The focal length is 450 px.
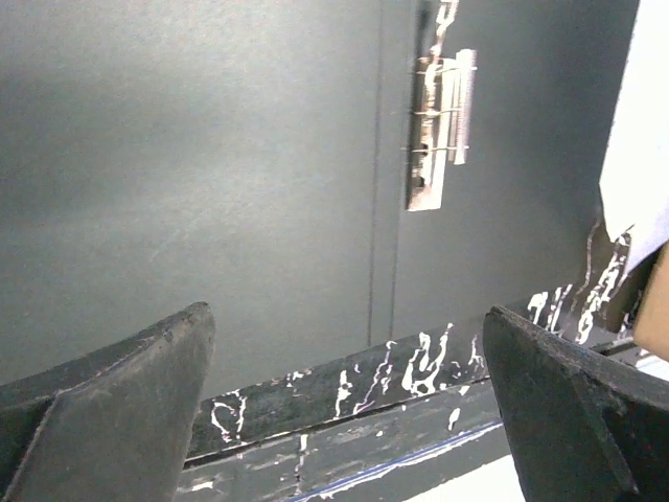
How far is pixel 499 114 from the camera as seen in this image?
1.065 ft

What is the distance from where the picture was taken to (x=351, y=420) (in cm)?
36.7

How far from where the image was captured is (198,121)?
9.07 inches

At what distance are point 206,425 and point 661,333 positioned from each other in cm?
52.2

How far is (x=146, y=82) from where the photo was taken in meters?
0.21

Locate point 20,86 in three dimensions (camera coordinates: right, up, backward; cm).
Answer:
(-13.1, 6.9, -19.3)

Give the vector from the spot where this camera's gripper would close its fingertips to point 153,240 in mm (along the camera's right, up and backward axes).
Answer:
(-99, 25, -91)

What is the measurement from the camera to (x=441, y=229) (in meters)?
0.34

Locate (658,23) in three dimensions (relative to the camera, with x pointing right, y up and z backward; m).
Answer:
(0.282, 0.198, -0.378)

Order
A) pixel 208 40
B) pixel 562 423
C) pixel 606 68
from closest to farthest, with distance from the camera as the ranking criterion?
pixel 562 423, pixel 208 40, pixel 606 68

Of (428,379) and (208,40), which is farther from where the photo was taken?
(428,379)

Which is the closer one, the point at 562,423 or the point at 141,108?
the point at 562,423

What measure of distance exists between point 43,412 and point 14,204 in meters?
0.18

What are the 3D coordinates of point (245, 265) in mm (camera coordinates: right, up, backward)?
(-52, -8, -269)

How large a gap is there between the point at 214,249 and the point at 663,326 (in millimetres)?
533

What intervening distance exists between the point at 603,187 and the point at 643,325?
22.9 centimetres

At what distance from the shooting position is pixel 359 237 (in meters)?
0.30

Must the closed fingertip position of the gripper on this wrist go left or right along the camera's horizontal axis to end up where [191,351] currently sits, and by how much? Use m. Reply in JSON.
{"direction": "left", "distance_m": 0.044}

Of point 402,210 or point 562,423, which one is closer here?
point 562,423

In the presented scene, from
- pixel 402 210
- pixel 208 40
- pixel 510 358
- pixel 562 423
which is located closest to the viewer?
pixel 562 423

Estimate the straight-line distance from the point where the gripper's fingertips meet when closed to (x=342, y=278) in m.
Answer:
0.16

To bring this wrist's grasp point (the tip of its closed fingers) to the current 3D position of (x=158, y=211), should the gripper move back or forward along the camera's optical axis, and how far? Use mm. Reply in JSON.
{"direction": "forward", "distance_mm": 88}

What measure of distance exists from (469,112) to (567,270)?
0.730ft

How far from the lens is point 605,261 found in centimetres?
47.5

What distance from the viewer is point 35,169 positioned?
0.20 m

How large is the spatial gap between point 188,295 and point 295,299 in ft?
0.22

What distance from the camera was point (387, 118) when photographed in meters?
0.28
